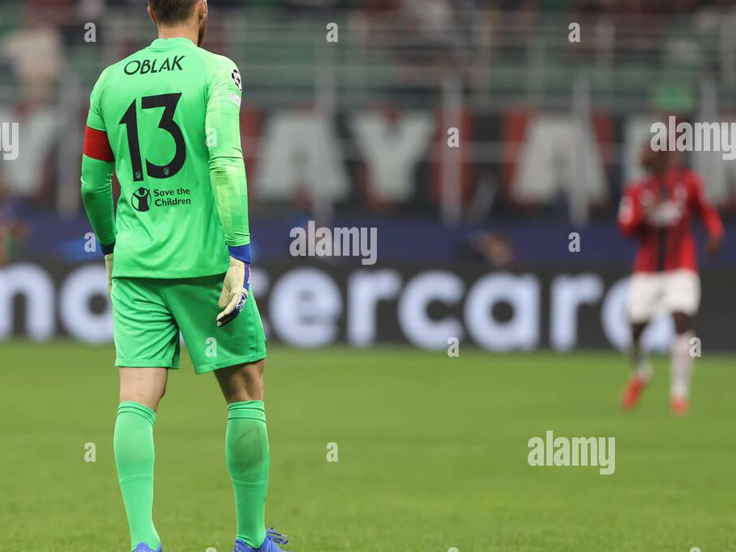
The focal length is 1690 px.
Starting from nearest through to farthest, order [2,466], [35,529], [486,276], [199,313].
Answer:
[199,313] < [35,529] < [2,466] < [486,276]

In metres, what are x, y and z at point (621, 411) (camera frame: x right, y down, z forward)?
(2.12, 1.14, 14.24)

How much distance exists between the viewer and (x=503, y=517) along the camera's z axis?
338 inches

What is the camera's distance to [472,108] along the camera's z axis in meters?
22.1

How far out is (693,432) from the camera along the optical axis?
12792 mm

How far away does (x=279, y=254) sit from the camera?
2111 cm

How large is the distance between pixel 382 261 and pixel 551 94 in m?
3.95

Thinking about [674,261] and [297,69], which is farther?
[297,69]

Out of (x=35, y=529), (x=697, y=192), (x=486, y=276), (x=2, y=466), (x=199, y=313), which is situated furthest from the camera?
(x=486, y=276)

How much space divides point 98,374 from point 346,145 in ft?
20.3

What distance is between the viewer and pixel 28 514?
8.38 meters

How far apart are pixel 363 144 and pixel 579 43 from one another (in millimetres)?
3323

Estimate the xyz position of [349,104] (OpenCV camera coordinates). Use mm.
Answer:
(-238, -2250, 22209)

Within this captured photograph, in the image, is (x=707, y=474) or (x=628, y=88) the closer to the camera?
(x=707, y=474)

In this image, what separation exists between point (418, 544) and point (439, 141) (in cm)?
1456

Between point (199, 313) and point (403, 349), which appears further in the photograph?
point (403, 349)

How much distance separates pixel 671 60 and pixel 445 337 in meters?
5.17

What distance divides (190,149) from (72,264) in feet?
46.3

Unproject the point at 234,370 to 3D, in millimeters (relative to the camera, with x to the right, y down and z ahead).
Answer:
(-519, 366, 6572)

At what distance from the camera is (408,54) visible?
22.6 metres

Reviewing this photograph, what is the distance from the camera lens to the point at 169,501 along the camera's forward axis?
352 inches

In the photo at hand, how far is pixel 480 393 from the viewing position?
15.7 meters

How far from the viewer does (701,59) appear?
2264cm
